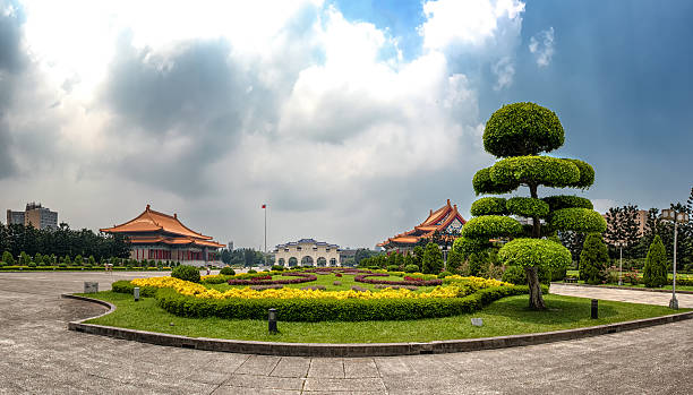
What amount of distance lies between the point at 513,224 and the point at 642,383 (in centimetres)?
593

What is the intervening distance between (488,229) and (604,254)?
19.6 meters

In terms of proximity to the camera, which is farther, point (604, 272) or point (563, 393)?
point (604, 272)

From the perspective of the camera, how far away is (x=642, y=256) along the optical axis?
47.6 m

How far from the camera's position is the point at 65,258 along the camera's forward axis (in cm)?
4994

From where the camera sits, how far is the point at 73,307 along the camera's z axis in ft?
41.9

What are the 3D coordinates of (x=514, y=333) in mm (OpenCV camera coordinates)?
(3696, 2987, 8570)

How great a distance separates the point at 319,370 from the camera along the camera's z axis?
631cm

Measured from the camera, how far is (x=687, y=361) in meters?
6.86

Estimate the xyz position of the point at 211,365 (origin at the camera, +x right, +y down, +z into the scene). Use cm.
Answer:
(-226, 280, 652)

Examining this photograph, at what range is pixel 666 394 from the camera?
206 inches

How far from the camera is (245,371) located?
620 cm

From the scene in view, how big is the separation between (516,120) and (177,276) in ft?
51.2

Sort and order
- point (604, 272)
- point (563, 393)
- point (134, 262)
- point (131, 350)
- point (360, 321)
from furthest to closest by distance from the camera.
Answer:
point (134, 262) > point (604, 272) > point (360, 321) > point (131, 350) > point (563, 393)

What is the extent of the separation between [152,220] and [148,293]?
2323 inches

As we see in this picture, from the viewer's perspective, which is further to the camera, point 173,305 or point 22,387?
point 173,305

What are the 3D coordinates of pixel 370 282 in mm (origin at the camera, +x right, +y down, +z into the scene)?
(1354, 4724, 21688)

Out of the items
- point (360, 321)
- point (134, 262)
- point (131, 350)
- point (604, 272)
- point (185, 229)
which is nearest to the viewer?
point (131, 350)

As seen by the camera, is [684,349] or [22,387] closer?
[22,387]

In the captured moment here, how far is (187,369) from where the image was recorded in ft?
20.5

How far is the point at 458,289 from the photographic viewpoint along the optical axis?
12.1 metres

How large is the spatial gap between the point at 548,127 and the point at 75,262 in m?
55.0

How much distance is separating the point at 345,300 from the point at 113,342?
5149mm
